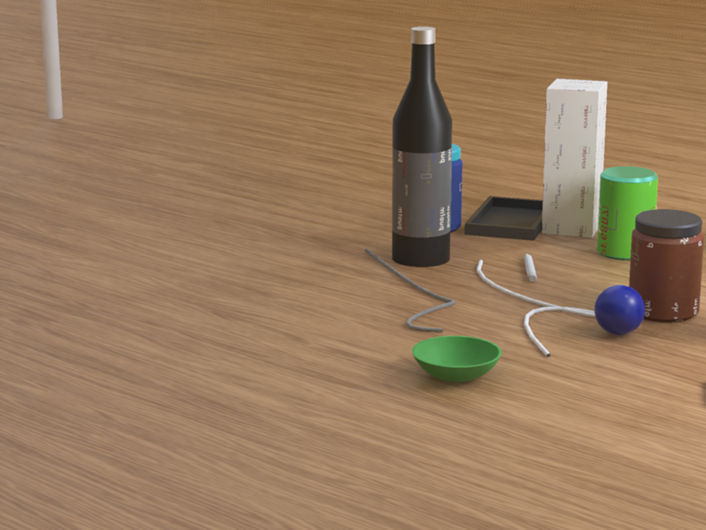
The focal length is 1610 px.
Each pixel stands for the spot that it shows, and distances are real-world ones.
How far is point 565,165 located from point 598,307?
407mm

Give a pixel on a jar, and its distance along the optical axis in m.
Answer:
[667,263], 1.834 m

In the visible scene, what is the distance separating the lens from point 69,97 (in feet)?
10.193

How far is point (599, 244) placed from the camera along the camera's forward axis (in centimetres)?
210.8

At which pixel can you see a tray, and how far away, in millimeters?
(507, 218), 2270 millimeters

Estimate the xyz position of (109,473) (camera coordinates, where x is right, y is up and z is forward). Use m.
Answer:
(-0.223, -0.191, 1.472)

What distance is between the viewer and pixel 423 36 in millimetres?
2000

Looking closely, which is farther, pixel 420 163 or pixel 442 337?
pixel 420 163

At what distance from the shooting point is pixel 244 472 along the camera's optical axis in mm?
1473

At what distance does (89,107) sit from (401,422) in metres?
1.594

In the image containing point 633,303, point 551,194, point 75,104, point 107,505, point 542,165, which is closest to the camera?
point 107,505

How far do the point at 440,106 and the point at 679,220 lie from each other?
13.77 inches

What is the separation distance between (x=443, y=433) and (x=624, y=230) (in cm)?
61.8

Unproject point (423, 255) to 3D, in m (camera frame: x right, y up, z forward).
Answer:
(0.091, 0.013, 2.061)

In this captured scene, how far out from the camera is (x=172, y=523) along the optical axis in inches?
54.20

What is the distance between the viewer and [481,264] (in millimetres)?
2063

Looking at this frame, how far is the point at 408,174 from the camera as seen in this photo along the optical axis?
203.4cm

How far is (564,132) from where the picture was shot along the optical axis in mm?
2157

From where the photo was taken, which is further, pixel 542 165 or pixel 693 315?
pixel 542 165
